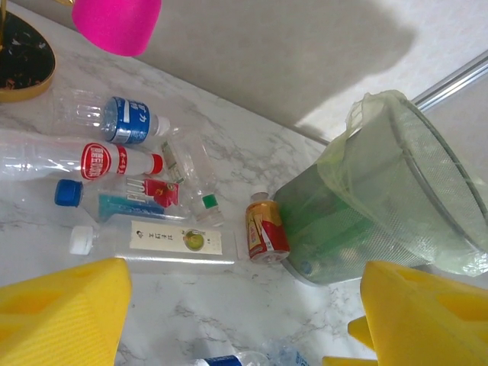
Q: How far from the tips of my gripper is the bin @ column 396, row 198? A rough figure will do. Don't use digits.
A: three hundred thirty-nine millimetres
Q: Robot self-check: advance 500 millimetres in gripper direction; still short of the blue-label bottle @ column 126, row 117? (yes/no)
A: no
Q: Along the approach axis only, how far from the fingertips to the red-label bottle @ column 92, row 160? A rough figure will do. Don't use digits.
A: two hundred forty-eight millimetres
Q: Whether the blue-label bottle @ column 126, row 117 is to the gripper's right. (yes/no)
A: no
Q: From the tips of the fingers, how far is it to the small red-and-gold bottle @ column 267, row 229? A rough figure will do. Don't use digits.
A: three hundred ninety millimetres
